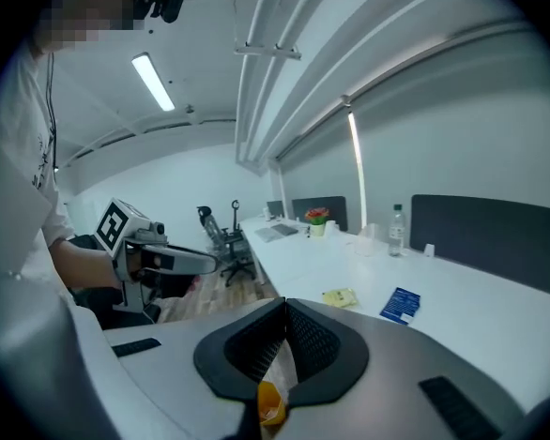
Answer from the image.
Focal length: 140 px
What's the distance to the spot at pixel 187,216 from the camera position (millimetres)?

2943 millimetres

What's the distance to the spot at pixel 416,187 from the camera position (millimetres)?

590 millimetres

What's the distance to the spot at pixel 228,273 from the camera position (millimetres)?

2269 millimetres

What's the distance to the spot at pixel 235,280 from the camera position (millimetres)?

2016 millimetres

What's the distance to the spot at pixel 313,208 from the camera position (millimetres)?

1179 millimetres

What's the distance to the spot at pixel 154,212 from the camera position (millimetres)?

2706 millimetres

